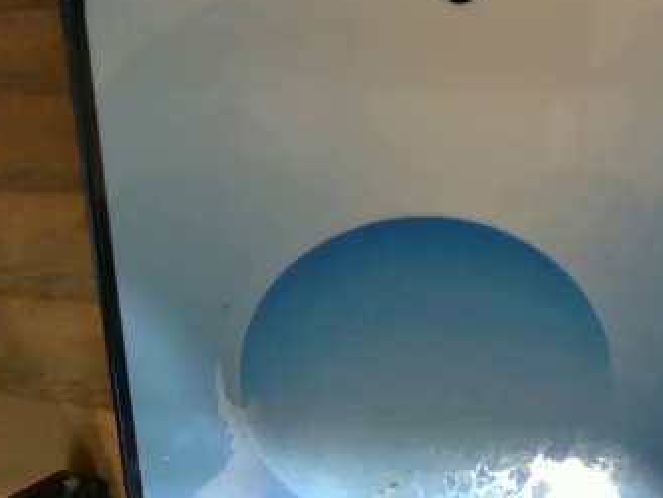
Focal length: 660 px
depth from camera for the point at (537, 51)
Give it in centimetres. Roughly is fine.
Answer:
The point at (537, 51) sits 6 centimetres from the camera.
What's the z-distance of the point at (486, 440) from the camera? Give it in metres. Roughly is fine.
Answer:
In this image, the depth of the point at (486, 440) is roughly 0.08 metres.
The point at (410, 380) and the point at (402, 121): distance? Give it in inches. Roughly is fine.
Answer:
The point at (402, 121) lies at a distance from the point at (410, 380) of about 1 inch.
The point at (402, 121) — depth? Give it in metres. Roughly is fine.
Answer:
The point at (402, 121) sits 0.06 metres from the camera.
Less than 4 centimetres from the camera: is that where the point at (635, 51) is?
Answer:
No
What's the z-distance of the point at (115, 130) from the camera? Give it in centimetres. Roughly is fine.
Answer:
The camera sees the point at (115, 130) at a depth of 7 centimetres.
